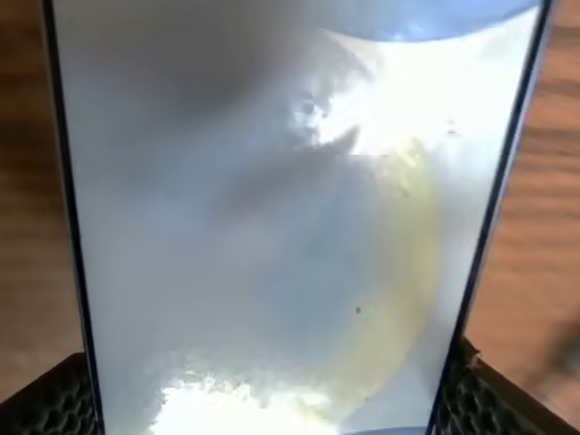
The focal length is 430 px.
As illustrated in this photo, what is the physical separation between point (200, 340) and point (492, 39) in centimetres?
6.9

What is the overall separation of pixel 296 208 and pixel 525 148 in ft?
0.205

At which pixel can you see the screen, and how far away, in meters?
(290, 224), 0.073 meters

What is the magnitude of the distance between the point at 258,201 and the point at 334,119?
1.8 cm

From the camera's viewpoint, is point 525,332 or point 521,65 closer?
point 521,65

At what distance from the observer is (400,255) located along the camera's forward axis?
0.077 metres

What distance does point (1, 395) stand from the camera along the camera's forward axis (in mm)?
121

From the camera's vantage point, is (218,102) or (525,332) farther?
(525,332)

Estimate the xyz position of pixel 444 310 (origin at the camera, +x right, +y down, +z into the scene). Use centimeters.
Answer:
(2.9, 1.7, 8.3)

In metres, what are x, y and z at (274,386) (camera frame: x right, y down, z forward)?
(-0.003, 0.034, 0.085)

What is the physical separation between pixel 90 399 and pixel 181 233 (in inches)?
1.66

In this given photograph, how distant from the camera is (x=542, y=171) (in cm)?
10.7

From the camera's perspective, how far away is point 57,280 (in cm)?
10.1

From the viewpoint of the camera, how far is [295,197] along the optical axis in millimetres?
72

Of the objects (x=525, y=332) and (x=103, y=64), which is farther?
(x=525, y=332)

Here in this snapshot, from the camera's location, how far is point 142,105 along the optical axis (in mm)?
65

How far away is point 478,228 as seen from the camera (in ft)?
0.256

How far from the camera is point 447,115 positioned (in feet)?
0.229
